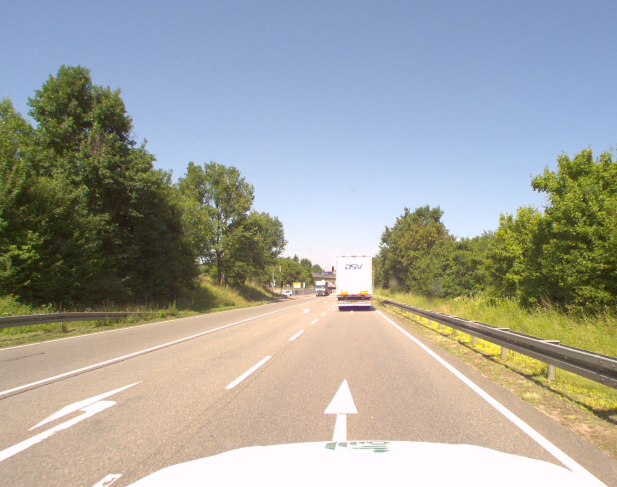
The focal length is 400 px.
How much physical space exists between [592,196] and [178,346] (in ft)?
40.3

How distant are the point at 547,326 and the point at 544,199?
208 inches

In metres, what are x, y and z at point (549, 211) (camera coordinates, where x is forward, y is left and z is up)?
(11.67, -7.41, 0.97)

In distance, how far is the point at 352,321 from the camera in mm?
19055

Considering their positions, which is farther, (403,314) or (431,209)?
(431,209)

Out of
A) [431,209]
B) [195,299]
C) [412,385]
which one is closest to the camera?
[412,385]

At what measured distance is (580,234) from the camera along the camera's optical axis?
11.0m

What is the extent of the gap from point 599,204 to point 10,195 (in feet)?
72.2

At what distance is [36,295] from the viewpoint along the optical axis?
62.1 ft

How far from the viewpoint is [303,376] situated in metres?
6.85

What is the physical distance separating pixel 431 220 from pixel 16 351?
50868 mm

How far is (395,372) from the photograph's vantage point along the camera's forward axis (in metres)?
6.97

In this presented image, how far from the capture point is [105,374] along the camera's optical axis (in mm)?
7667

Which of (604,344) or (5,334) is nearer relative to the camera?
(604,344)

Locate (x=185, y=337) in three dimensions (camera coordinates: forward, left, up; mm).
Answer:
(13343, 3944, -3090)

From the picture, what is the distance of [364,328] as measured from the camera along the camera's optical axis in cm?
1520

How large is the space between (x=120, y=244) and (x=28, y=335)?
1124 cm

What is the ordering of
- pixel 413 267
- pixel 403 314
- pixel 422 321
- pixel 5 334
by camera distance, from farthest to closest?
1. pixel 413 267
2. pixel 403 314
3. pixel 422 321
4. pixel 5 334

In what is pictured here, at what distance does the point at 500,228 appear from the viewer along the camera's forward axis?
19025 millimetres

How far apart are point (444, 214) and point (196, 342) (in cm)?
4737

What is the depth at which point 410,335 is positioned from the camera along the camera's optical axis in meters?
12.5

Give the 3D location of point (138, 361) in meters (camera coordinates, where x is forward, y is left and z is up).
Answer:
(9.02, 3.69, -2.61)

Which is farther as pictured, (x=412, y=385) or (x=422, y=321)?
(x=422, y=321)
